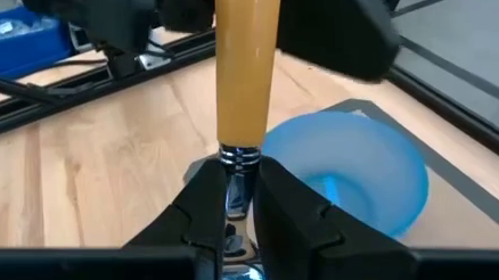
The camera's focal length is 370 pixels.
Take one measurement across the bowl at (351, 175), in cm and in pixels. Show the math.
Real size: about 16.6 cm
Edges: (292, 118), (424, 206)
Apparent size = sqrt((424 - 292)^2 + (206 - 118)^2) = 159 px
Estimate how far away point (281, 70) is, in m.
0.636
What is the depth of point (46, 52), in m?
2.157
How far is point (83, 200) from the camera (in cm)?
48.8
